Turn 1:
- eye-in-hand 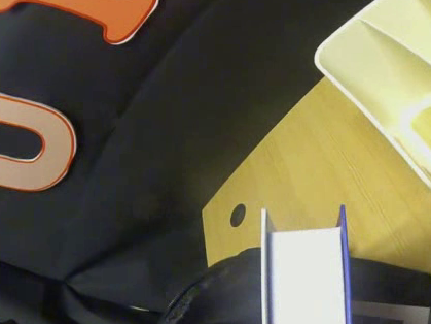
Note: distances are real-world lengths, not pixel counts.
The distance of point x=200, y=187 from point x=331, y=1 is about 541 mm.
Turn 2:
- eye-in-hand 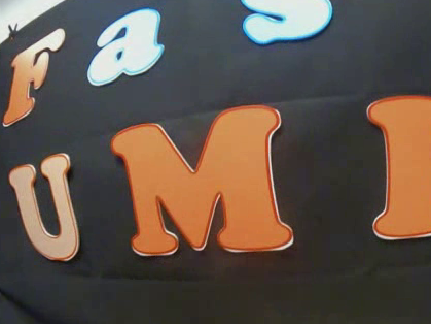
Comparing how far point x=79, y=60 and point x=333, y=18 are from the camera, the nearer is point x=333, y=18.
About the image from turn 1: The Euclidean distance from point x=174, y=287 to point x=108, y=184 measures 448 mm.
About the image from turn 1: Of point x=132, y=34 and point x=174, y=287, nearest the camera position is point x=132, y=34.
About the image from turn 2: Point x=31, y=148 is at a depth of 797 mm.
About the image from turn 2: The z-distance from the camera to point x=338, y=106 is 528 mm.
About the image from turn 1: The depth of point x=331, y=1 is 506 mm.
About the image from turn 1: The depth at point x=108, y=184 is 716 mm.
